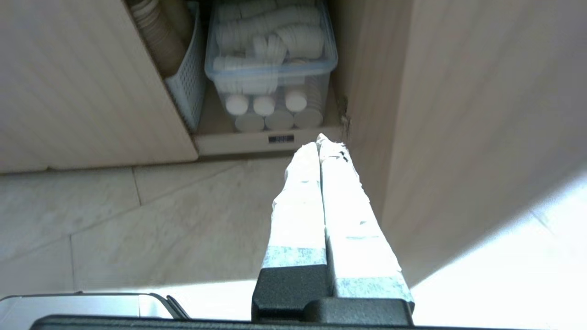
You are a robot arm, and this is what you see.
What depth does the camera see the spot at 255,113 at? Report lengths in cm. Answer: It's about 78.7 cm away.
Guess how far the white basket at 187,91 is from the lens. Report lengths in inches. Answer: Depth: 30.0 in.
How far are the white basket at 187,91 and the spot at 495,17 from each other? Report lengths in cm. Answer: 68.9 cm or so.
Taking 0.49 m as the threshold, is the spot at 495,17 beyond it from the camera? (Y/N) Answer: N
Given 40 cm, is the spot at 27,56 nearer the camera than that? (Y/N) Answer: N
